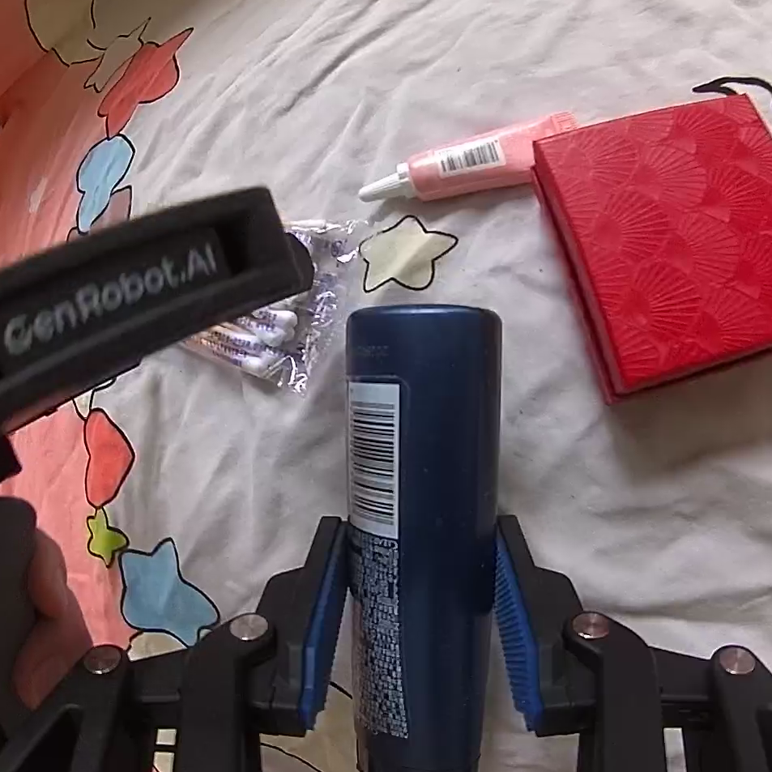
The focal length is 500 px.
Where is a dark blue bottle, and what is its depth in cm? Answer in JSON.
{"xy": [418, 469], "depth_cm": 9.6}
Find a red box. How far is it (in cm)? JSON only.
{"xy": [691, 233], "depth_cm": 10.0}
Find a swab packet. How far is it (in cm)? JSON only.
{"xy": [283, 338], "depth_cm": 16.2}
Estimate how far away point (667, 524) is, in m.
0.129
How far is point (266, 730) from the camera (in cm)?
6.5
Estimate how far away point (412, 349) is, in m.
0.094
